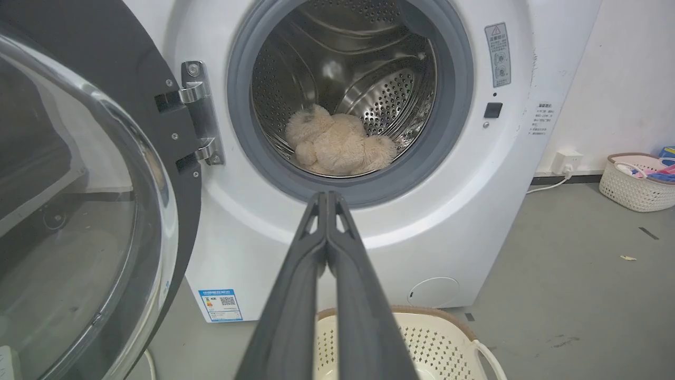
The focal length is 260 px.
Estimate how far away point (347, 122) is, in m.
0.496
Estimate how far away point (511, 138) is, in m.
0.380
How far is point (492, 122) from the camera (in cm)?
38.2
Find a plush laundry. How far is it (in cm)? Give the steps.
Location: (338, 143)
Opposite edges: (285, 130), (391, 160)
Size in the image = sqrt((391 - 285)^2 + (160 - 130)^2) = 110 px
Actual size: about 20.8 cm
Distance = focal length * actual size / size in the image = 260 * 20.8 / 110 = 49.2 cm
